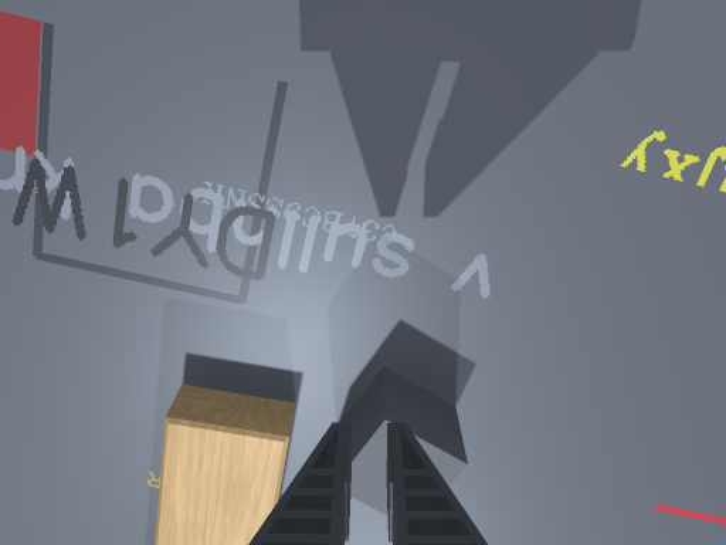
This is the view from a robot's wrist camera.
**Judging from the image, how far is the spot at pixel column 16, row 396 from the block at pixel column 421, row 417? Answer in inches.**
roughly 5.9 in

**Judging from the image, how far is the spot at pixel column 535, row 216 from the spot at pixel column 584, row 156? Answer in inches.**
roughly 0.9 in

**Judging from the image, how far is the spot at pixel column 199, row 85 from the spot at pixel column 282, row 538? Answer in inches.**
roughly 5.3 in

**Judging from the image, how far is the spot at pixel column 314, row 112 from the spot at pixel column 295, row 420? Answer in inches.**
roughly 4.5 in

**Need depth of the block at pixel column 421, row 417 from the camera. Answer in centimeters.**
roughly 21.5 cm

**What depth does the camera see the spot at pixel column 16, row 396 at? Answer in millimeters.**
roughly 237 mm

